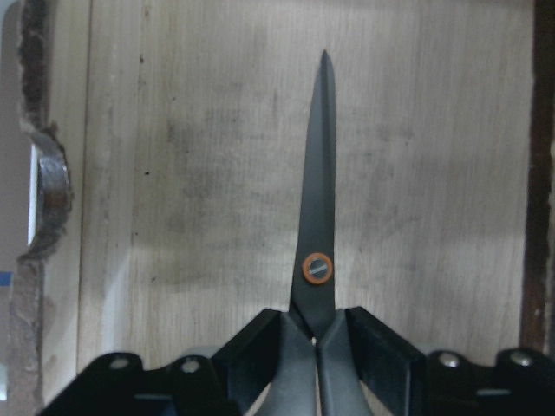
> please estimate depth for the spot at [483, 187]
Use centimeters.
20.5
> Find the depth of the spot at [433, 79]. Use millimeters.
198
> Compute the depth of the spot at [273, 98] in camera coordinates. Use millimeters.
189
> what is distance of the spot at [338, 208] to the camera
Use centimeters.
19.4
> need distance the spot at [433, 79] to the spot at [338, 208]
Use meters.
0.080
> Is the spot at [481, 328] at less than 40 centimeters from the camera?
yes
